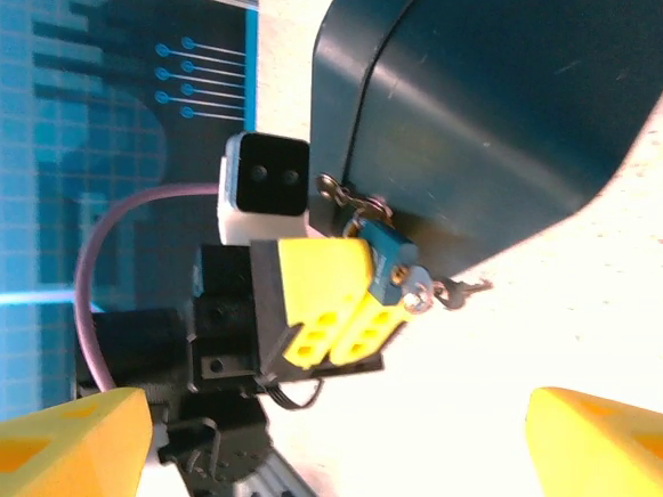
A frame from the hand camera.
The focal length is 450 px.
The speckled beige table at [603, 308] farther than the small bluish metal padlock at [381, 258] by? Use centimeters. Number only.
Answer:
7.7
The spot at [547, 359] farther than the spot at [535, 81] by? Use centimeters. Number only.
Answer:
16.7
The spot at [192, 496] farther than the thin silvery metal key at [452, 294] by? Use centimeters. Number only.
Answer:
14.6
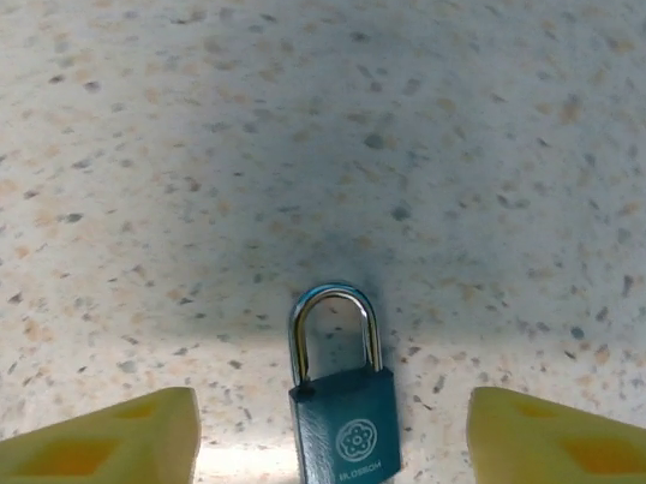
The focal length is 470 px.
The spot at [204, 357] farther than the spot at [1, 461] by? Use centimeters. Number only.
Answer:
5.2
